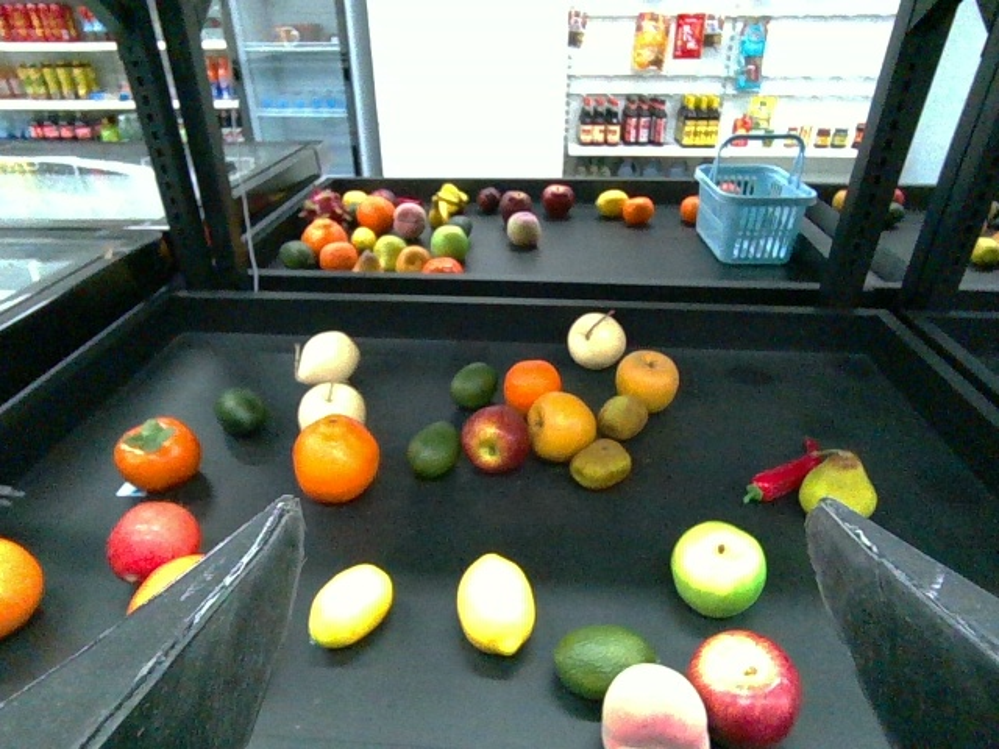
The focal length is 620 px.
Can you estimate how wide the lemon located at 494,589 actually is? Use inches.

roughly 2.6 inches

In the actual world, the pear located at 840,479 is how far from the lemon located at 494,589? Use inches.

roughly 15.2 inches

Before I do anything, I need to know how wide the green apple located at 720,562 is. Use inches.

roughly 3.2 inches

What's the camera's distance to the pear located at 840,479? Use inches.

roughly 25.5 inches

Which of the lemon located at 494,589 or the red apple located at 746,682 is the shorter distance from the camera?

the red apple

